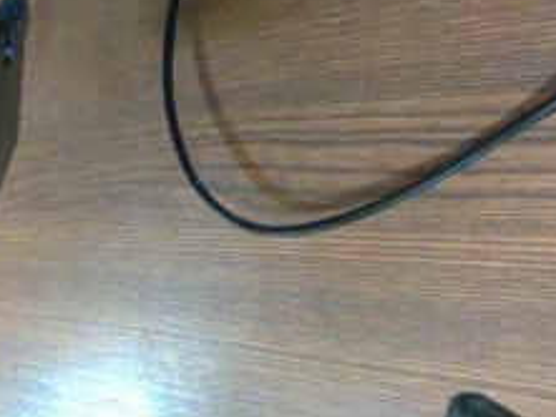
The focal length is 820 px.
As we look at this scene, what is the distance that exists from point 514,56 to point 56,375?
29.5cm

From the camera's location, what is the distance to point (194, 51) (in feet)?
1.226

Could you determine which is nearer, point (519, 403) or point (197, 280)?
point (519, 403)

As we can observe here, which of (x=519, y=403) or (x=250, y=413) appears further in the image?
(x=250, y=413)

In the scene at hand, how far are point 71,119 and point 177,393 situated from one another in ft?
0.492

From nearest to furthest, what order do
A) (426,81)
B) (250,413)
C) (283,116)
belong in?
1. (426,81)
2. (283,116)
3. (250,413)

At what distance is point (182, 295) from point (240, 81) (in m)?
0.108

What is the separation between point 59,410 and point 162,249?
0.424 ft

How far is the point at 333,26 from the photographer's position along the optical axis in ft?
1.103

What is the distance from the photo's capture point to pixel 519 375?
1.047 feet

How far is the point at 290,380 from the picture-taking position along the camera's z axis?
0.371 m

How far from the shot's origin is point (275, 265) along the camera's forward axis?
1.202 feet

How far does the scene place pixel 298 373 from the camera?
0.368 meters

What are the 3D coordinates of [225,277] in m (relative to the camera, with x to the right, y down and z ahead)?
(-0.026, 0.031, 0.383)

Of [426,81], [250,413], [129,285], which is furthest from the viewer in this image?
[129,285]

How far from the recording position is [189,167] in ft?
1.250

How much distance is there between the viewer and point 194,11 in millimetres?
371

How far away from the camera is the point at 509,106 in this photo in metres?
0.306

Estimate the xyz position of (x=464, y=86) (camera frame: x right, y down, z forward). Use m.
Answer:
(0.065, -0.045, 0.312)

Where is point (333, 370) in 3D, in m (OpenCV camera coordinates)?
(0.020, 0.066, 0.359)

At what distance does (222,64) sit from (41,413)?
237mm

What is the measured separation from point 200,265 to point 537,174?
0.154 m

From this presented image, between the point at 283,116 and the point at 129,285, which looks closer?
the point at 283,116
